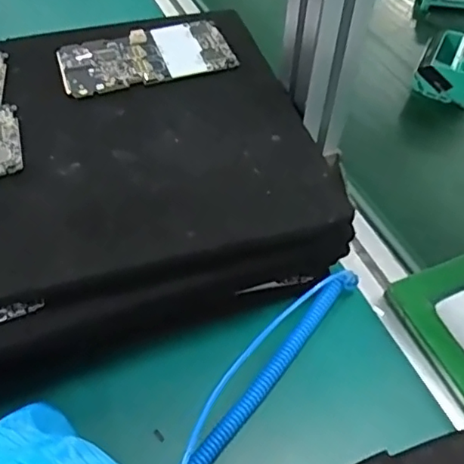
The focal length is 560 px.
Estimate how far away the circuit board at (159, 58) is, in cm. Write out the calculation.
Endpoints: (61, 73), (226, 41)
Actual size ≈ 13.0 cm
Size in pixels = √((226 − 61)² + (73 − 41)²) = 168 px
Distance = focal length × actual size / size in pixels = 560 × 13.0 / 168 = 43.3 cm
